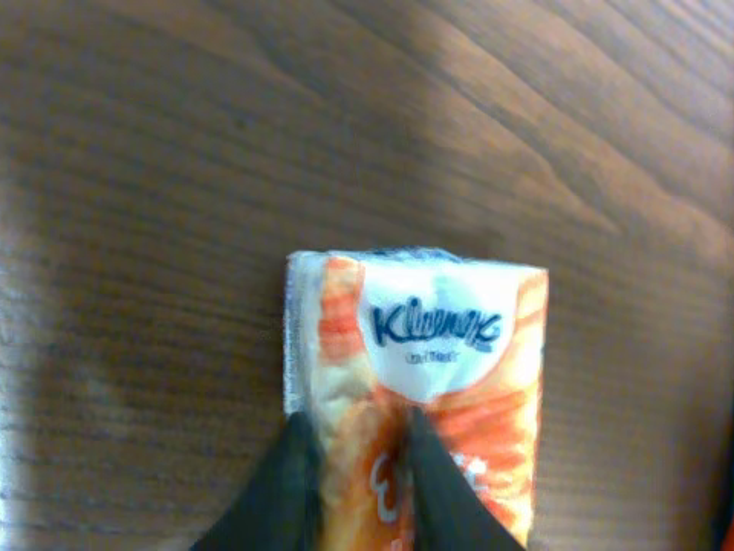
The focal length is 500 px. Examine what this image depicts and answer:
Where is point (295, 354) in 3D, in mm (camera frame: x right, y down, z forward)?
(-14, 15, 95)

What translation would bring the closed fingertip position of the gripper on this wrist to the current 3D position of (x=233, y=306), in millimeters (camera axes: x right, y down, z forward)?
(-23, -28, 5)

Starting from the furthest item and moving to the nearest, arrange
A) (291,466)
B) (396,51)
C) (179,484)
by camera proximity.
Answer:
1. (396,51)
2. (179,484)
3. (291,466)

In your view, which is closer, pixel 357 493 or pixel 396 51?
pixel 357 493

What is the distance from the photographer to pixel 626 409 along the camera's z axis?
15.3cm

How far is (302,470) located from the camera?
7.2cm

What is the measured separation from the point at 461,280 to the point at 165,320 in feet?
0.18

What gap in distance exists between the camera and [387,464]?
8.5 cm

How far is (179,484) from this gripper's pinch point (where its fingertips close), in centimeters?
3.3

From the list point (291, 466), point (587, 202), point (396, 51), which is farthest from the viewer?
point (587, 202)

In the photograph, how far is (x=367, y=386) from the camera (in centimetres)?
8.4

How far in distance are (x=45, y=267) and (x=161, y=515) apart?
0.168ft

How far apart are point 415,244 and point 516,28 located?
0.07 meters

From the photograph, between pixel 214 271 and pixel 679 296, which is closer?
pixel 214 271

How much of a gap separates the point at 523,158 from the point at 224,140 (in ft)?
0.26

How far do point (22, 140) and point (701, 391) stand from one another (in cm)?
20.3

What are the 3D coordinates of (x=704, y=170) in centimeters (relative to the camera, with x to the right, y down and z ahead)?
(11.5, -3.6, 17.1)

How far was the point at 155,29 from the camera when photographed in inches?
3.66

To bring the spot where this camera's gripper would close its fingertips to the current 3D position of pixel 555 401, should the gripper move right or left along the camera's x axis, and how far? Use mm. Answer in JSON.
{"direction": "right", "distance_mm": 56}

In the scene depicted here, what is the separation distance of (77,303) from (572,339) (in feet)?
0.41

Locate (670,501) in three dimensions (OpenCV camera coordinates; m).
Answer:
(0.098, 0.073, 0.163)

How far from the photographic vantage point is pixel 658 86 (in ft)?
0.53

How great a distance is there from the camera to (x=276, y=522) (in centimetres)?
5.8

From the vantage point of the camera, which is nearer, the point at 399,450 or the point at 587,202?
the point at 399,450

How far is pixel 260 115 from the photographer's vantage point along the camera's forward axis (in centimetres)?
10.2

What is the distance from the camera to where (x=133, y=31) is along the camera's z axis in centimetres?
9.1

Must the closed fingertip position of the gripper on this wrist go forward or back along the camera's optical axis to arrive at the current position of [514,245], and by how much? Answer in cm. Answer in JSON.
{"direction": "forward", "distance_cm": 3.8}
